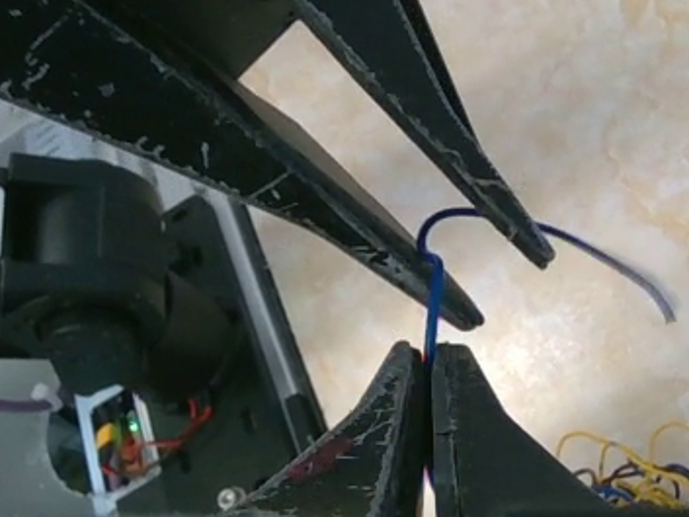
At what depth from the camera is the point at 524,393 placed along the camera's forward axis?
1.278ft

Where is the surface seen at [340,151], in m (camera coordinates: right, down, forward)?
(-0.001, -0.063, 0.502)

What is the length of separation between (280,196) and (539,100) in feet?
1.068

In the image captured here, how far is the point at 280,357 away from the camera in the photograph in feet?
1.503

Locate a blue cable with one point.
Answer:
(436, 287)

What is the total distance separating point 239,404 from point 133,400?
72mm

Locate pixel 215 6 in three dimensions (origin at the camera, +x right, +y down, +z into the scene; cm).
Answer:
(-2.4, -4.9, 16.6)

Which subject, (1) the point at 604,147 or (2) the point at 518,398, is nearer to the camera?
(2) the point at 518,398

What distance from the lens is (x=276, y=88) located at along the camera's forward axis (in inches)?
21.63

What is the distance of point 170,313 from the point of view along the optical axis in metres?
0.414

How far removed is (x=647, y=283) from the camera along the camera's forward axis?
0.382 meters

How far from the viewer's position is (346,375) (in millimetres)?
439

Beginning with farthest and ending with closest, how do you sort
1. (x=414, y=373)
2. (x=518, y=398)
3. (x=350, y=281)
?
(x=350, y=281) > (x=518, y=398) > (x=414, y=373)

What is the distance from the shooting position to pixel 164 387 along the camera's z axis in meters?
0.435

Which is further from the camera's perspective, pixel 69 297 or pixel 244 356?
pixel 244 356

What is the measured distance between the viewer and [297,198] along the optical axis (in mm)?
159

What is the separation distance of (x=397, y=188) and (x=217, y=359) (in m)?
0.133

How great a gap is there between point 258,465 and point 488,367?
12.5cm
